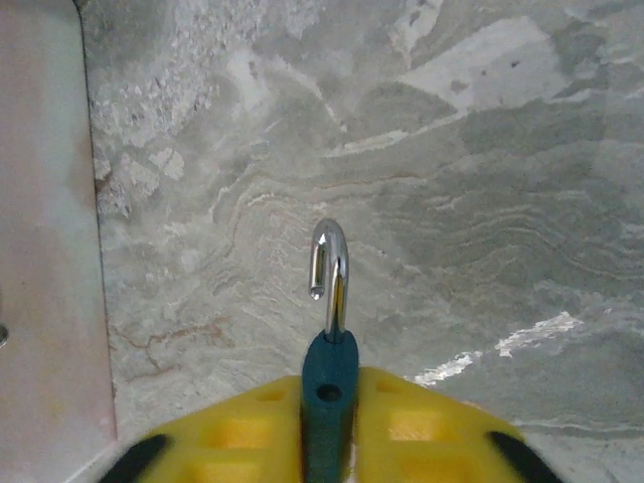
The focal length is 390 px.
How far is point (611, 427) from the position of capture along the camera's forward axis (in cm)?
10.7

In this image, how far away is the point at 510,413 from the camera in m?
0.119

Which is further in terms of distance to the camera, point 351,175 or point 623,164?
point 351,175

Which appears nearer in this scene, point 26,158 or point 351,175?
point 351,175

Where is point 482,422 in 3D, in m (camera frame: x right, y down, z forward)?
(0.027, 0.031, 0.066)

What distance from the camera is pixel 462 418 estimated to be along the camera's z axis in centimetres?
6.8

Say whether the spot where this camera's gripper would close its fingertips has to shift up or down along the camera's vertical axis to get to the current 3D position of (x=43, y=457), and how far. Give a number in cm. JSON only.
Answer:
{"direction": "down", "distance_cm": 6.8}

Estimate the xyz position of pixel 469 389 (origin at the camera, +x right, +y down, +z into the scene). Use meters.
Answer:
(0.045, 0.047, 0.122)

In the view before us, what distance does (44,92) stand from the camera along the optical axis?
0.456 feet

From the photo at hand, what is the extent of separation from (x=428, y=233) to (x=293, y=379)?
5.6 centimetres

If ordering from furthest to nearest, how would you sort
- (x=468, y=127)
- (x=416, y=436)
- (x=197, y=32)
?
(x=197, y=32) → (x=468, y=127) → (x=416, y=436)

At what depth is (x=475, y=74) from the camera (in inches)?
3.76

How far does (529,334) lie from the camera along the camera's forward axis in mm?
109

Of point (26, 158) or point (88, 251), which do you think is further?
point (88, 251)

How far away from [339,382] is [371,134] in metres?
0.068

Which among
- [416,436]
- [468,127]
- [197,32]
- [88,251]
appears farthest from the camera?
[88,251]

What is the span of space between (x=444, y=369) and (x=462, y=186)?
0.192 ft

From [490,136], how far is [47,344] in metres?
0.192

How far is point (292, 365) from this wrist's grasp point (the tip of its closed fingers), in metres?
0.061

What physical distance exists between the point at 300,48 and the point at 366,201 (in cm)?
4.8

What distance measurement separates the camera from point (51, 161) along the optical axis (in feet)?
0.489

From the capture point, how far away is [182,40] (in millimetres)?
128

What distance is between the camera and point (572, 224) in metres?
0.097

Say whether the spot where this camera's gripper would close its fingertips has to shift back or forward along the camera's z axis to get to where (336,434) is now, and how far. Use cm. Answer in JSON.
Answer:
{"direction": "back", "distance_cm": 1.7}

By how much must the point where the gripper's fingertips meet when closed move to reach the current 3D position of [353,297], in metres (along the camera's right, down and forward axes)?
(0.009, -0.017, 0.037)

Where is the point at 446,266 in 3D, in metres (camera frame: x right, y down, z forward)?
(0.035, 0.007, 0.114)

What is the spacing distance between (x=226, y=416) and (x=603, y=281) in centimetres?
9.4
